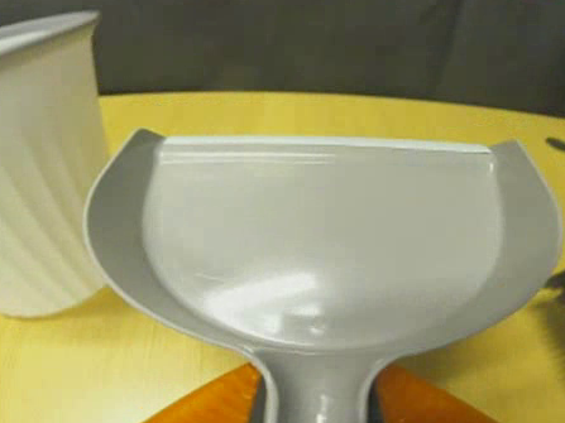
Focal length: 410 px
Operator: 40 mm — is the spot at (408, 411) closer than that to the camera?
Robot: no
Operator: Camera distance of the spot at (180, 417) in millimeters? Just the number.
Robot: 92
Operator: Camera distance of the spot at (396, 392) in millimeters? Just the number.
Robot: 104
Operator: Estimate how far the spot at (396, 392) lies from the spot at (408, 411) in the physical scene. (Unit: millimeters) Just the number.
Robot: 12
